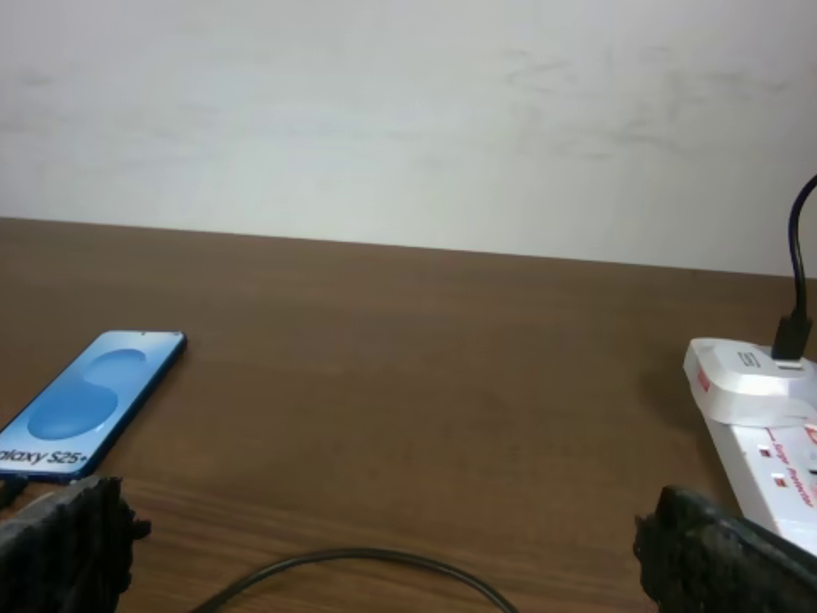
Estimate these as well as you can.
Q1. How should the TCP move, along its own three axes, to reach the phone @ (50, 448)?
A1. 21.3 centimeters left, 15.1 centimeters down and 19.8 centimeters forward

